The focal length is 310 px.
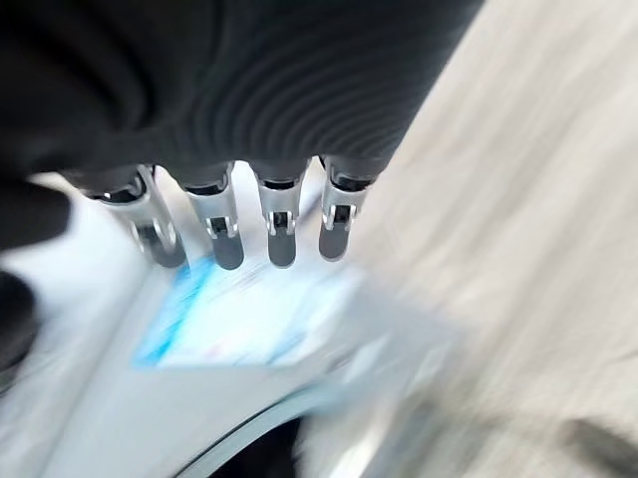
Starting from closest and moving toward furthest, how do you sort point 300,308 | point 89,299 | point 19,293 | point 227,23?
point 227,23, point 19,293, point 89,299, point 300,308

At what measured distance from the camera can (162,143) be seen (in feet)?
0.199

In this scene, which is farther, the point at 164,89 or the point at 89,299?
the point at 89,299

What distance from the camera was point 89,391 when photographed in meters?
0.215

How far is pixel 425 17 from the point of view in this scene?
0.052 meters

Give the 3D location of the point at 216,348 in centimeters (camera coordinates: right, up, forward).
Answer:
(-6.9, -7.5, 25.2)

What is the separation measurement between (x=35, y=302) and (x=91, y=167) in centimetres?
12.1

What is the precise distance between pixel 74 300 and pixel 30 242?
137 mm

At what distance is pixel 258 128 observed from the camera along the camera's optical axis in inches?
2.40

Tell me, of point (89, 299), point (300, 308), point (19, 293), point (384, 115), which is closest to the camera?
point (384, 115)

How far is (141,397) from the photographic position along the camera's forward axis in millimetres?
236

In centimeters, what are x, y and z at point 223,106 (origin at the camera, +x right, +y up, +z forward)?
(-1.4, 2.6, 5.5)

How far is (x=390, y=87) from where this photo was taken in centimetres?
6.3

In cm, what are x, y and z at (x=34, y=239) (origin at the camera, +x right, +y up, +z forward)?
(-6.2, 0.3, 7.3)

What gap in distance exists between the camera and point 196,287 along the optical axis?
21.6 centimetres

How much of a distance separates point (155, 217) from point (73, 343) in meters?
0.143

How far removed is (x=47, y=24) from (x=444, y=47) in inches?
2.39

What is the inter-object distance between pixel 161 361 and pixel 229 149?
0.699 feet

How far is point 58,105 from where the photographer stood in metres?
0.047

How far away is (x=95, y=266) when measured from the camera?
7.32 inches

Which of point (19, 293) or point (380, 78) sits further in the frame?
point (19, 293)

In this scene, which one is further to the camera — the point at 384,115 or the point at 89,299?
the point at 89,299

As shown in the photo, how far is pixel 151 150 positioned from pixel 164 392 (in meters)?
0.235
